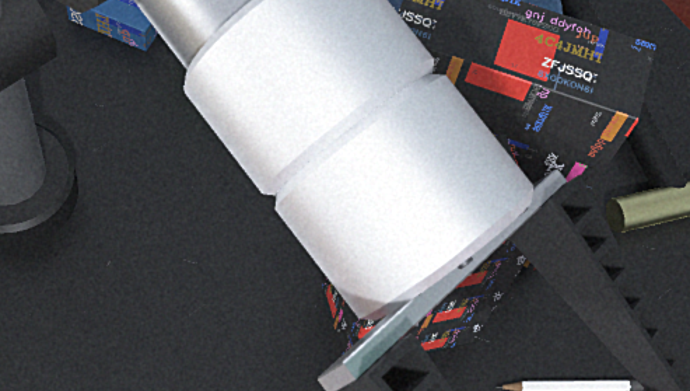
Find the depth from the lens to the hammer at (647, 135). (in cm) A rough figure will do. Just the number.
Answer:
83
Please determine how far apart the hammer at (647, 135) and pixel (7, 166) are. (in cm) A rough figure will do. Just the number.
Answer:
49
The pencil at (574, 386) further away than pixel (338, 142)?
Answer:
yes
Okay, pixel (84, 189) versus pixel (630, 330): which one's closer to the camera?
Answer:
pixel (630, 330)
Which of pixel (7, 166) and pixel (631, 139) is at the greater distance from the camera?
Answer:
pixel (631, 139)
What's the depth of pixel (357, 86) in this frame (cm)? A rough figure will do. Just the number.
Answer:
28
